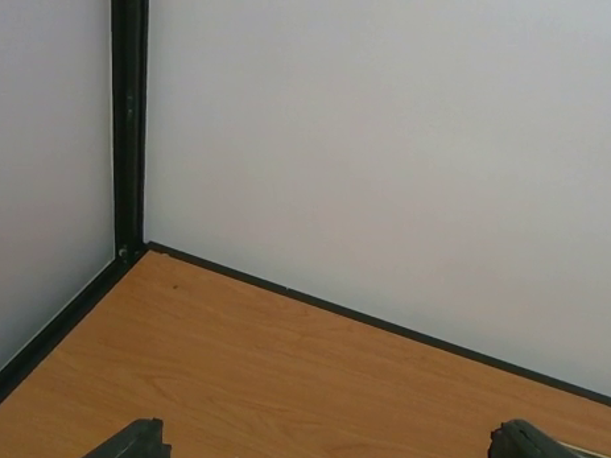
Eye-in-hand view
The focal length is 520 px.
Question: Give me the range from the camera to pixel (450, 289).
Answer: 67.0 centimetres

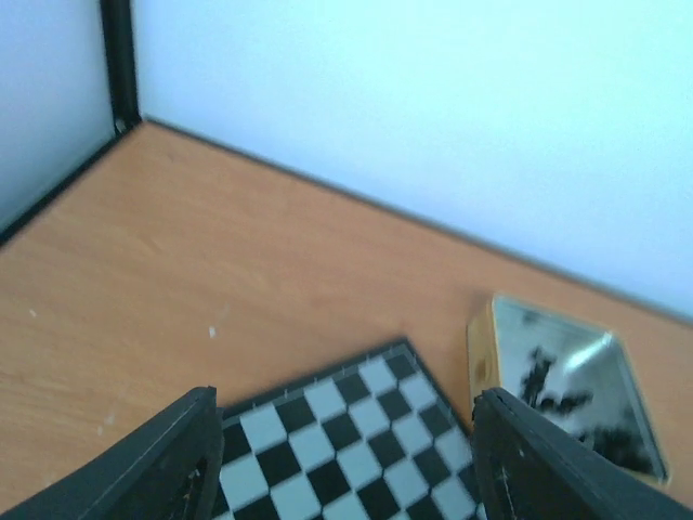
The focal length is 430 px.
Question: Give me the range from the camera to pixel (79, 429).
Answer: 33.6 centimetres

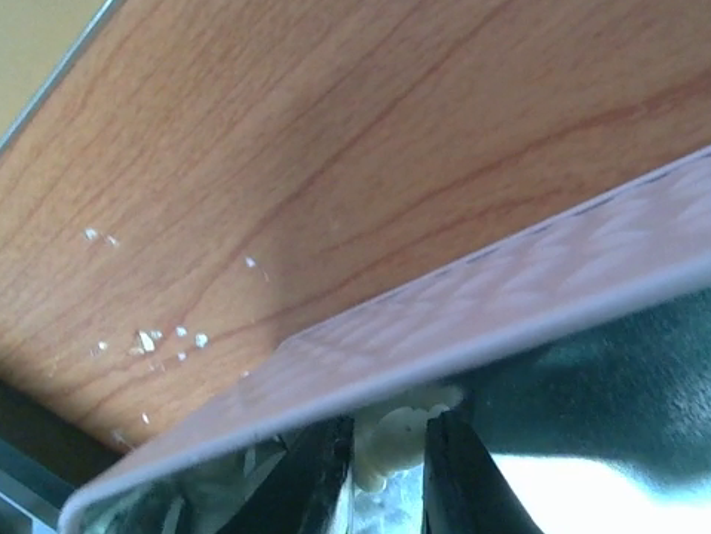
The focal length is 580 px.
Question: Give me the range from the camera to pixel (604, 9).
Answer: 7.6 centimetres

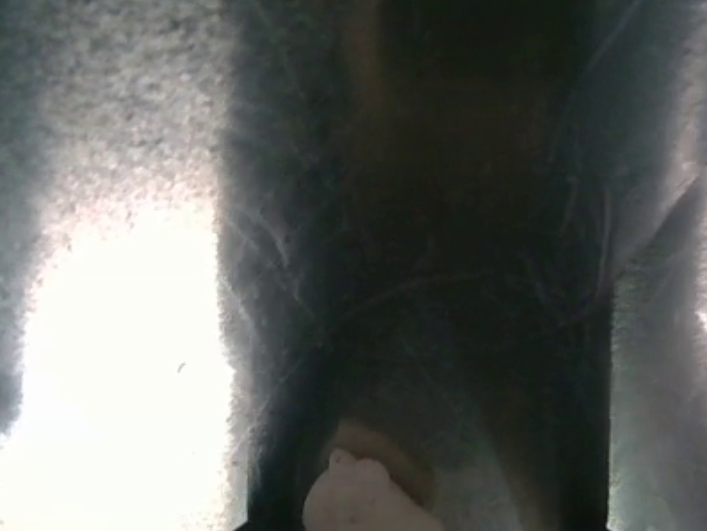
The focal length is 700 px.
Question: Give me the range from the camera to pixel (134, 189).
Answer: 7.9 centimetres

